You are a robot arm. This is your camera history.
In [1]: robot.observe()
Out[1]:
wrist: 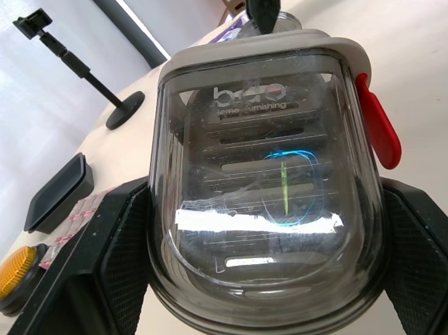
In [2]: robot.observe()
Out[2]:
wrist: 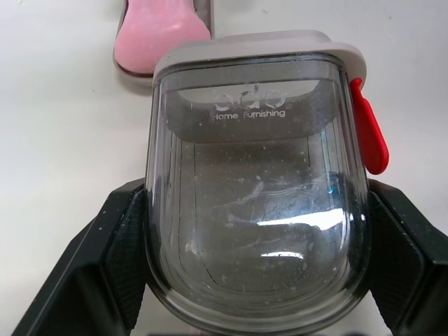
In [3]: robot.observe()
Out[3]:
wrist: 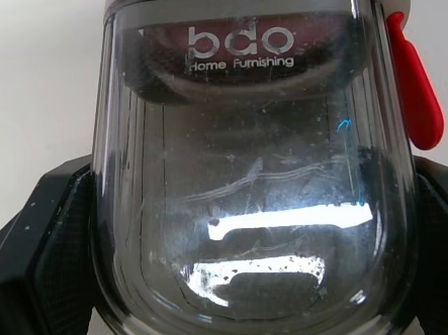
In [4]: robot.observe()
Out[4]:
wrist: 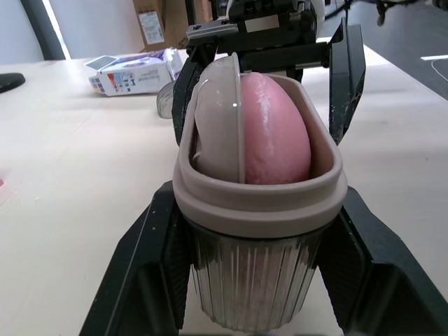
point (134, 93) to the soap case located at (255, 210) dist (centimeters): 35.7
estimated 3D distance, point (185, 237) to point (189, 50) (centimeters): 13.7
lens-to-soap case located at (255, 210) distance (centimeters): 5.7
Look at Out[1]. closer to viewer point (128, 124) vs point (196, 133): point (196, 133)
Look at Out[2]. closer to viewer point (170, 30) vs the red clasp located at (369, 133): red clasp located at (369, 133)
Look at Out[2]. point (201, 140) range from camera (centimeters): 8.6
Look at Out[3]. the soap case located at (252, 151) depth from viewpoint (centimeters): 8.1
